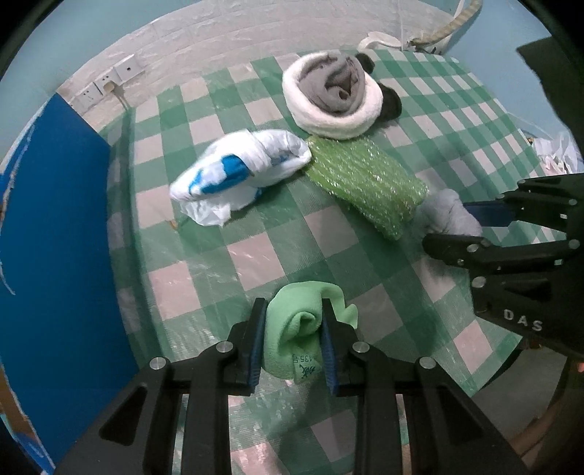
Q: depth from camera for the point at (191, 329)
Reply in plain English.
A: Roughly 129 millimetres from the viewpoint.
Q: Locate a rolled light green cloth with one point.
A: (303, 329)
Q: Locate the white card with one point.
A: No white card in view, so I can't say.
